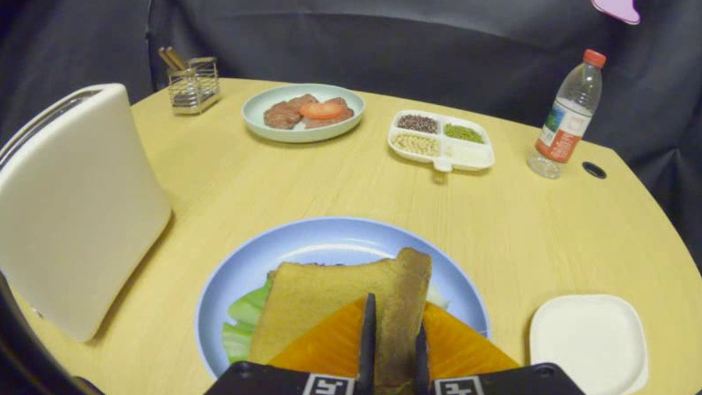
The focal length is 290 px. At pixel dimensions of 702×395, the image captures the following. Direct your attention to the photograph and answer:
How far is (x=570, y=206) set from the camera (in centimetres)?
32.1

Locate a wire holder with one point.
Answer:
[195,83]

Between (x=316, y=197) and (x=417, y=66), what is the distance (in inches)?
20.10

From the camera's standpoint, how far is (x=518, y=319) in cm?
19.5

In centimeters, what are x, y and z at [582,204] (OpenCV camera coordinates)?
(34.1, 1.8, 32.6)

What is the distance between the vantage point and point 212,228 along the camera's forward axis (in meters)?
0.263

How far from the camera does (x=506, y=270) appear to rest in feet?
0.792

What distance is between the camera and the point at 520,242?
273 millimetres

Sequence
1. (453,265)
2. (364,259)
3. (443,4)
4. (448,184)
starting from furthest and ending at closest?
1. (443,4)
2. (448,184)
3. (364,259)
4. (453,265)

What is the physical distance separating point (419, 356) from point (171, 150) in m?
0.430

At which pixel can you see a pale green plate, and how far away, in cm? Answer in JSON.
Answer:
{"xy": [273, 131], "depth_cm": 37.2}

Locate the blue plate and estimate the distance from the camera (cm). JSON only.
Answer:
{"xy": [326, 237], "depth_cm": 24.4}

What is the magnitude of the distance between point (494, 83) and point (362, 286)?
67.3 cm

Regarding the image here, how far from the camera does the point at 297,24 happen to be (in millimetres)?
588

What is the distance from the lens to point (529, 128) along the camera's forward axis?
0.526 m

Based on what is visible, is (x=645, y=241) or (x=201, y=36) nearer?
(x=645, y=241)

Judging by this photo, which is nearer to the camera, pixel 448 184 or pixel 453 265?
pixel 453 265

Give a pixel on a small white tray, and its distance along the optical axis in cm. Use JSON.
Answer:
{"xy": [588, 342], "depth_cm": 15.7}

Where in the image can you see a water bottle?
[568, 116]

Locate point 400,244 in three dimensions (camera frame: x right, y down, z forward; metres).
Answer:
(0.041, 0.045, 0.234)

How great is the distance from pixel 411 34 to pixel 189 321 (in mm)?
724

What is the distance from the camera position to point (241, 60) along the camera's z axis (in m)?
0.668

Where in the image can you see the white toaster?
(72, 205)
